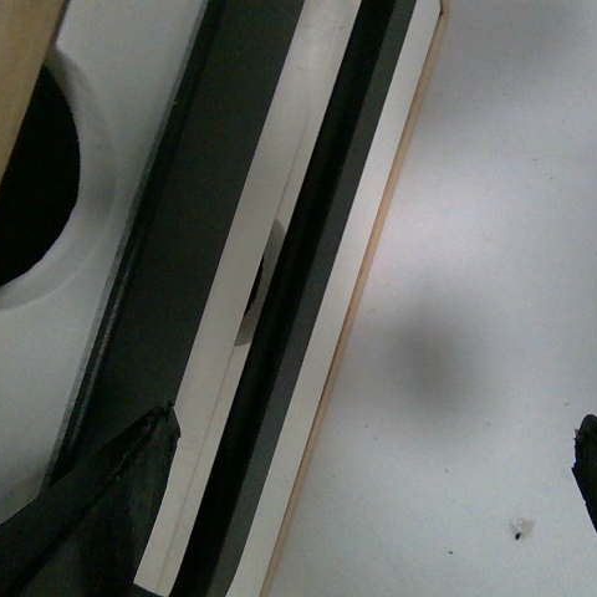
tool tip to the drawer located at (x=131, y=75):
8 centimetres
